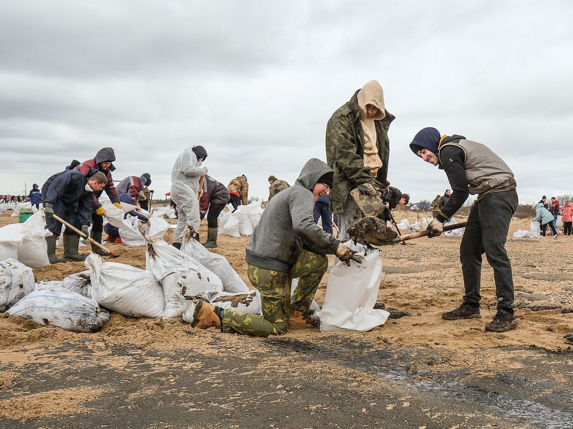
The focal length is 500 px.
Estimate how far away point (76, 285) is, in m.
3.859
